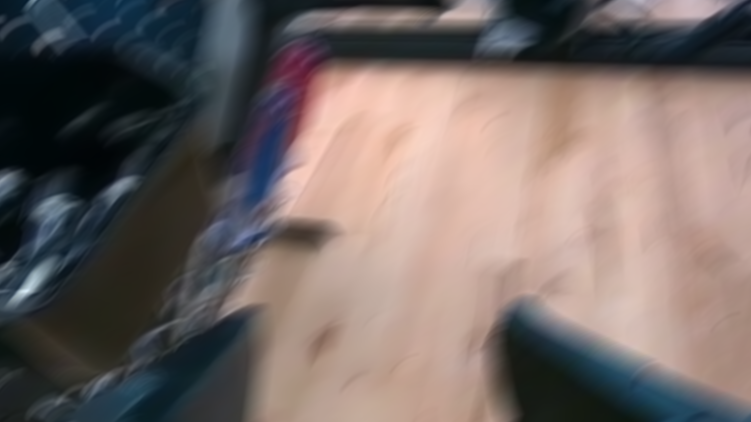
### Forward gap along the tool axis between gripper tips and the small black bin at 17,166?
10.6cm in the pointing direction.

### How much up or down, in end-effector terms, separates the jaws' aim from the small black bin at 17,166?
Estimate: 1.7cm up.

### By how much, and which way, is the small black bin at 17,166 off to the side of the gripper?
I'd say 13.9cm left.

